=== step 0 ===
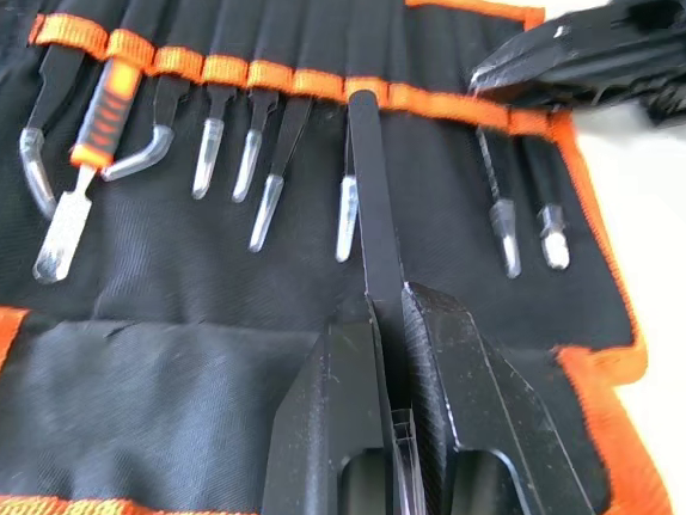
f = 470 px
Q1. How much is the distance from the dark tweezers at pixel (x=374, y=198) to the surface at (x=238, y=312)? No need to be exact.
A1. around 4 cm

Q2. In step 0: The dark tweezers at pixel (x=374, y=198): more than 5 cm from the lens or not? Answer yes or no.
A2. yes

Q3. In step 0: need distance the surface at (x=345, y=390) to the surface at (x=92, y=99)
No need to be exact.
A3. around 12 cm

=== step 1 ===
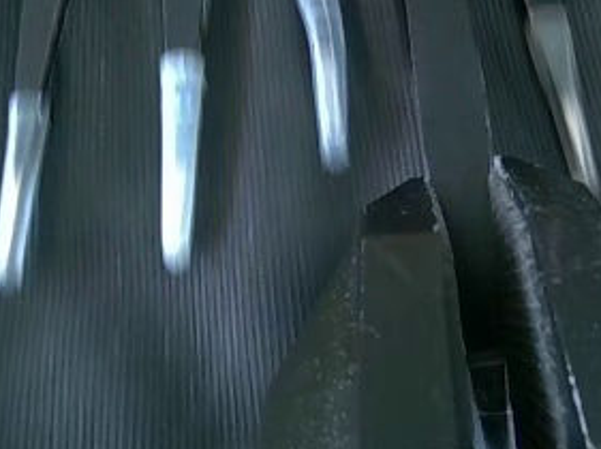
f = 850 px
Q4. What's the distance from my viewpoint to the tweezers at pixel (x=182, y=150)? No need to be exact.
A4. around 11 cm

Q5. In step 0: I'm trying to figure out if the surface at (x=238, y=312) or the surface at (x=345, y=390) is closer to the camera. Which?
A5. the surface at (x=345, y=390)

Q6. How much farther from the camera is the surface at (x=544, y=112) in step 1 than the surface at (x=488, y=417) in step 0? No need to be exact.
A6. 5 cm

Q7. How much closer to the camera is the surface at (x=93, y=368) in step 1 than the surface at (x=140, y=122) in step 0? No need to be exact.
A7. 3 cm

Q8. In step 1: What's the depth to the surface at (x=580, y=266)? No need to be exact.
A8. around 7 cm

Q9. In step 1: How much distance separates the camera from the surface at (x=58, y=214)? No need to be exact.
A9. around 11 cm

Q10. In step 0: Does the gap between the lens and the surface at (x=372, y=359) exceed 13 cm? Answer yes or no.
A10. no

